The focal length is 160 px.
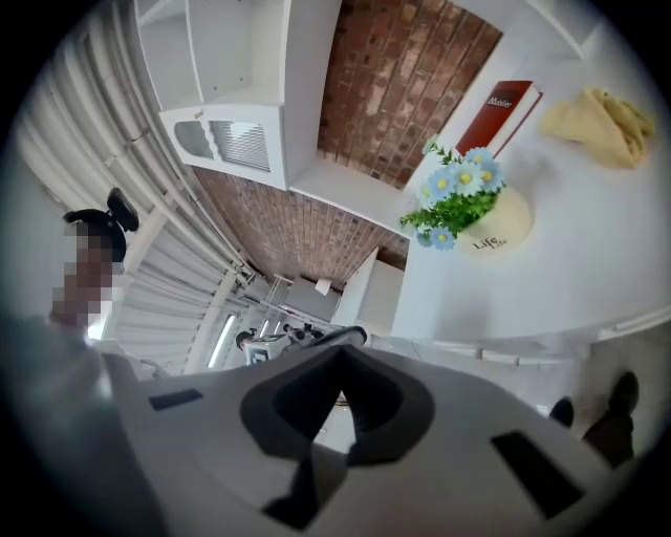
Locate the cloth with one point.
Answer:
[601,112]

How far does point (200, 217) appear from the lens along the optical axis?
1.36m

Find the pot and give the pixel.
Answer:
(494,234)

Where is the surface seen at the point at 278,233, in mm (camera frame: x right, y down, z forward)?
(-655, -351, 1576)

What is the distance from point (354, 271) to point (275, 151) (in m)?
1.45

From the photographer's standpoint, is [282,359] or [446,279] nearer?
[282,359]

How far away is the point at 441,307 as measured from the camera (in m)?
0.29

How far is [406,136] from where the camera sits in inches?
19.52

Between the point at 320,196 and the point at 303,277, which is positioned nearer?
the point at 320,196

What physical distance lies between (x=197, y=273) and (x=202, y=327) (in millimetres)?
1141

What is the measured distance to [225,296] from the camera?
2722mm

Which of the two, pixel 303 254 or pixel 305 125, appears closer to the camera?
pixel 305 125

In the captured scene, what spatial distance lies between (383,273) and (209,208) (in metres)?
2.06

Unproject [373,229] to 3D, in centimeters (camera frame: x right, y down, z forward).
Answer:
(22.4, -25.8, 105.3)

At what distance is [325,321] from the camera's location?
2.29 meters

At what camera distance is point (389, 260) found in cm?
131.7

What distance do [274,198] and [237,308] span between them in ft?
11.44

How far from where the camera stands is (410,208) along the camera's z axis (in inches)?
24.69

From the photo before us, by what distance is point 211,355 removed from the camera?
2.58m
